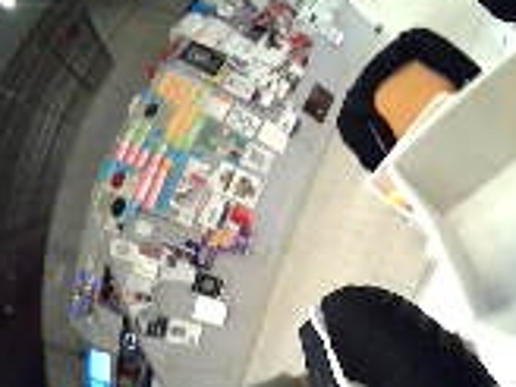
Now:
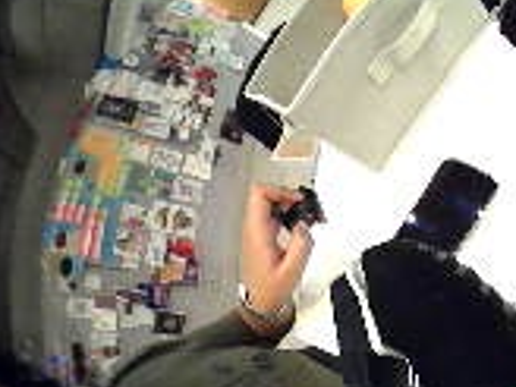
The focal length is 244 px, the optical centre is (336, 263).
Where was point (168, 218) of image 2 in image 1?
[231, 182]
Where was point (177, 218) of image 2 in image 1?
[241, 184]
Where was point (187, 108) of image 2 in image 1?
[275, 73]
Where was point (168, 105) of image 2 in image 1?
[256, 65]
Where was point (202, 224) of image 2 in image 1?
[265, 196]
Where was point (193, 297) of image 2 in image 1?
[238, 265]
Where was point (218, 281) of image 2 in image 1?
[267, 256]
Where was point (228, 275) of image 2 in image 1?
[278, 251]
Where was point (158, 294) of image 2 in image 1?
[204, 254]
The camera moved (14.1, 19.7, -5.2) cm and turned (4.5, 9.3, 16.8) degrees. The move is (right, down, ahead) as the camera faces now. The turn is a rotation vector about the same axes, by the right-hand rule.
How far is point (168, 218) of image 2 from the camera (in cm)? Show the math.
Same point in image 1: (231, 182)
Lens distortion: too large to triangulate
Depth ≈ 208.1 cm
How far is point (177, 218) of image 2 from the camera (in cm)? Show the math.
Same point in image 1: (241, 184)
Lens distortion: too large to triangulate
Depth ≈ 216.3 cm
